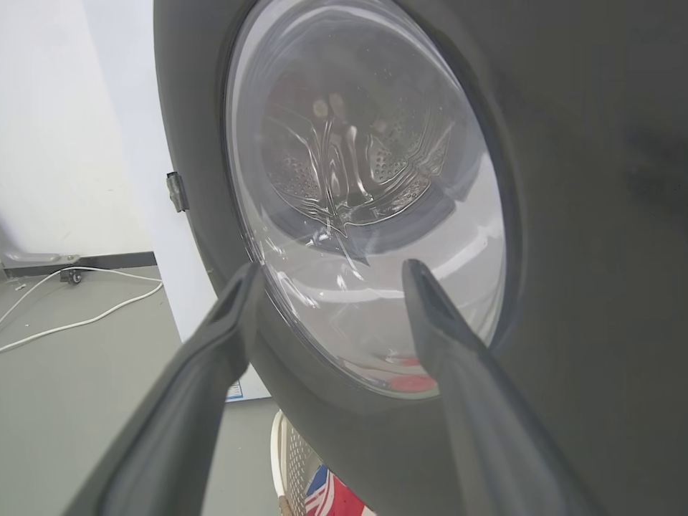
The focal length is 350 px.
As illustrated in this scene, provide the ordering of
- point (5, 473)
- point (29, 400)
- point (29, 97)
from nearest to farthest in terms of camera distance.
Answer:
point (5, 473), point (29, 400), point (29, 97)

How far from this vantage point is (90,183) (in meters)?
0.980

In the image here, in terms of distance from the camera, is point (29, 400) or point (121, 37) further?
point (29, 400)

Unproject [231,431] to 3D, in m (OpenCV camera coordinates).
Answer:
(-0.203, 0.312, 0.640)

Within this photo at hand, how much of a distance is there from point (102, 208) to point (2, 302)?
38.5 cm

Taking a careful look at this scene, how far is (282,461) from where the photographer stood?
0.445 m

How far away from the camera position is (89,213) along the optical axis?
1.025 meters

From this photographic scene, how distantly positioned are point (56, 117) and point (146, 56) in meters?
0.744

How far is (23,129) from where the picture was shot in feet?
2.880

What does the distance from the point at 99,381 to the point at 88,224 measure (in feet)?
1.731

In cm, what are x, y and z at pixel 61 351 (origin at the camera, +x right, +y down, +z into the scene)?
(-66.9, 22.2, 82.5)

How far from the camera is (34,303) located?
3.224 feet

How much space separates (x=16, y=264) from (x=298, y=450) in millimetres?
1095

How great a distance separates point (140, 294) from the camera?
1.015m

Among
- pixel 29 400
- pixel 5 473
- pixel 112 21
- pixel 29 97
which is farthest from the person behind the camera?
pixel 29 97

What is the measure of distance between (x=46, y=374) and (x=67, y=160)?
55.9 cm

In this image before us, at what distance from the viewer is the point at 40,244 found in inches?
41.37

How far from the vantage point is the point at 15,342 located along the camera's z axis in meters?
0.849

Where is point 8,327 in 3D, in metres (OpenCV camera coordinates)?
(-0.875, 0.183, 0.898)

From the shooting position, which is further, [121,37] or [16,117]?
[16,117]

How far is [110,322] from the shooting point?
90.7 cm

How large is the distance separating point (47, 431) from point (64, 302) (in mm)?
457
